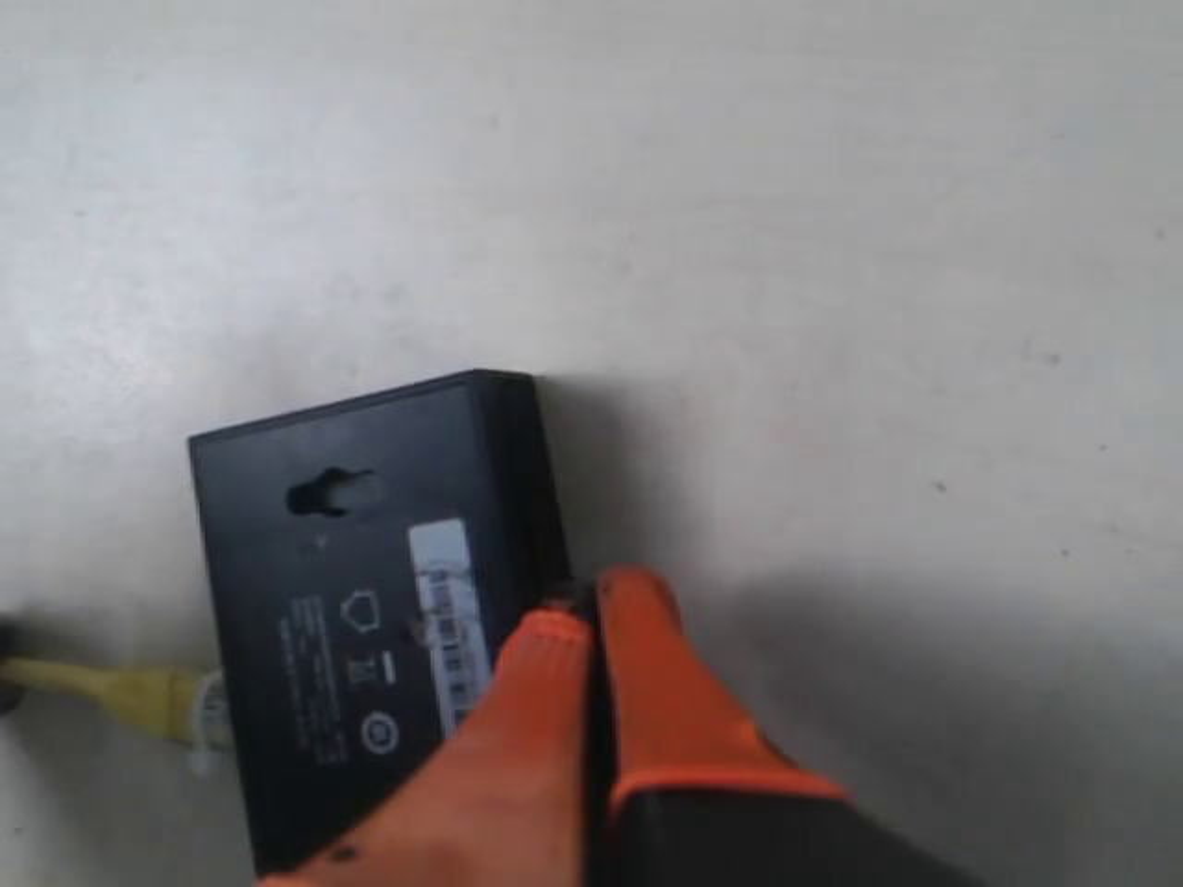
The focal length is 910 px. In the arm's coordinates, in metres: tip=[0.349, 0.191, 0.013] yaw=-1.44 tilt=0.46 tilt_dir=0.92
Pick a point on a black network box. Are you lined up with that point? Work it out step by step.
Black network box: pixel (383, 531)
Where the gripper would land: (645, 618)
Error right in the image ~ -0.031 m
Error up in the image ~ 0.015 m
Image right, in the arm's axes = (cos(yaw), sin(yaw)) = (cos(-1.44), sin(-1.44)) = (0.130, -0.991)
Image up, in the arm's axes = (-sin(yaw), cos(yaw)) = (0.991, 0.130)
Move = error right * image right + error up * image up = -0.031 * (0.130, -0.991) + 0.015 * (0.991, 0.130) = (0.011, 0.033) m
Target = tip + move = (0.349, 0.191) + (0.011, 0.033) = (0.360, 0.224) m
Distance to move = sqrt(0.011**2 + 0.033**2) = 0.035 m
Lined up (within 0.02 m)? 0.035 >= 0.02, so no
